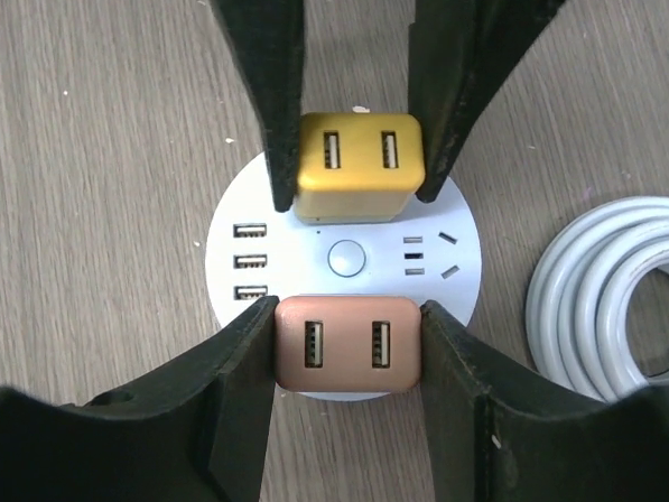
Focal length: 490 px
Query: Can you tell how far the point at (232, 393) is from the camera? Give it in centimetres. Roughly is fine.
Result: That's 9 centimetres.
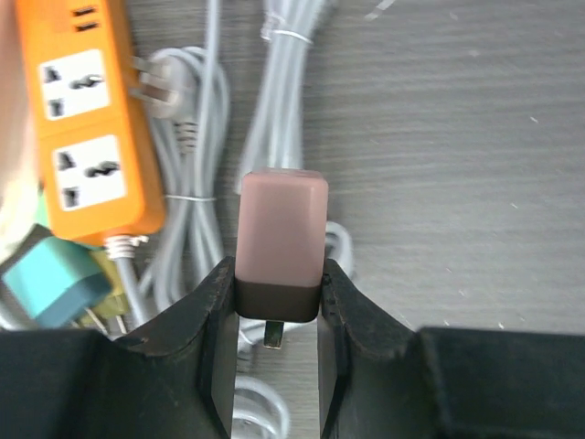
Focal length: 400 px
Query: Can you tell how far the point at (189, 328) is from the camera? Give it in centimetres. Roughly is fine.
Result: That's 8 centimetres.
